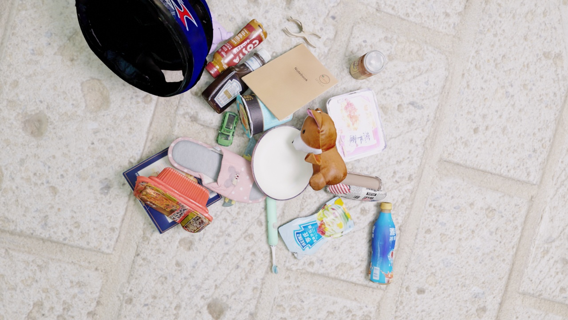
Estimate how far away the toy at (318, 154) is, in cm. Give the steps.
Edges: (308, 109), (334, 184)
Real size ~ 20.1 cm
Size in the image = sqrt((334 - 308)**2 + (184 - 109)**2) = 79 px
Focal length ~ 410 px
Distance from the camera = focal length * real size / size in the image = 410 * 20.1 / 79 = 104.3 cm
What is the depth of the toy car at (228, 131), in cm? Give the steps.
Edges: (232, 111), (222, 145)
Real size ~ 9.1 cm
Size in the image = sqrt((232 - 222)**2 + (145 - 111)**2) = 35 px
Distance from the camera = focal length * real size / size in the image = 410 * 9.1 / 35 = 106.6 cm
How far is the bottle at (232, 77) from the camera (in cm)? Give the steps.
Edges: (209, 104), (267, 51)
Real size ~ 19.7 cm
Size in the image = sqrt((267 - 209)**2 + (104 - 51)**2) = 79 px
Distance from the camera = focal length * real size / size in the image = 410 * 19.7 / 79 = 102.2 cm
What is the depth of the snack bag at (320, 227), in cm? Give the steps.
Edges: (285, 245), (348, 211)
Real size ~ 19.1 cm
Size in the image = sqrt((348 - 285)**2 + (245 - 211)**2) = 72 px
Distance from the camera = focal length * real size / size in the image = 410 * 19.1 / 72 = 108.8 cm
